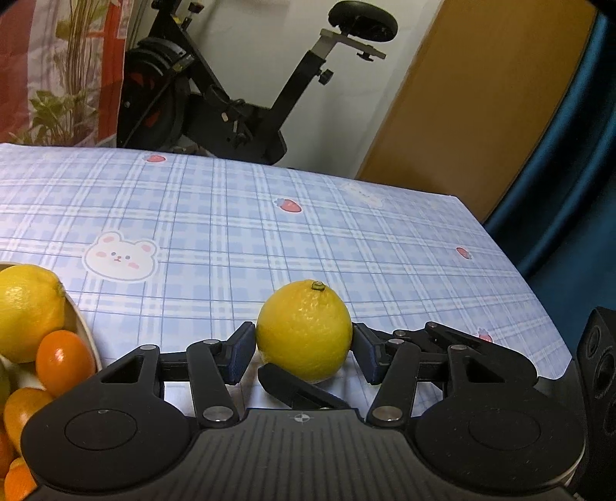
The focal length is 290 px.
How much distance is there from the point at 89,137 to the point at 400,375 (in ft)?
3.53

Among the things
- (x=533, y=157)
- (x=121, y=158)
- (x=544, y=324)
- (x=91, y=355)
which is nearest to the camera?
(x=91, y=355)

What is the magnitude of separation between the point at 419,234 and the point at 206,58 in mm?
1184

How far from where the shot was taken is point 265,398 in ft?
0.54

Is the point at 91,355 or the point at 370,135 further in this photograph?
the point at 370,135

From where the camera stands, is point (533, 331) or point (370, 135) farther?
point (370, 135)

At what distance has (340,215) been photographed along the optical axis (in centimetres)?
33.8

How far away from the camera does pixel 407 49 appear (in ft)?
2.74

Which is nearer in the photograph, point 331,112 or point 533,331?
point 533,331

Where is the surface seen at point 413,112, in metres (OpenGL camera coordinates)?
(0.219, 0.291, -0.479)

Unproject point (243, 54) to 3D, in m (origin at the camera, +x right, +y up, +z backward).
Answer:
(-0.243, 0.853, -0.945)

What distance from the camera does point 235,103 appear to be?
27.10 inches

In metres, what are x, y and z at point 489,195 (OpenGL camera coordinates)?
(0.427, 0.146, -0.538)

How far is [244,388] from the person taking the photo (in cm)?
16.4

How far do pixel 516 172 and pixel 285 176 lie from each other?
51.7 cm

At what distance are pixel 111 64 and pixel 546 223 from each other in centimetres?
129.1

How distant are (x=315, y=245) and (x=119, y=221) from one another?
0.19 metres

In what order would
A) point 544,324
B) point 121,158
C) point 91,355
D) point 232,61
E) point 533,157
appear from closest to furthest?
point 91,355, point 121,158, point 544,324, point 533,157, point 232,61

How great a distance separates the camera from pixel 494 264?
0.40m

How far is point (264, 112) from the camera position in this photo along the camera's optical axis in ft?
2.81

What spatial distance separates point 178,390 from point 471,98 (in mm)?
627

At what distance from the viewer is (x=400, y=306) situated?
0.853 ft

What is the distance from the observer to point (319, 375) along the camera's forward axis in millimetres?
140
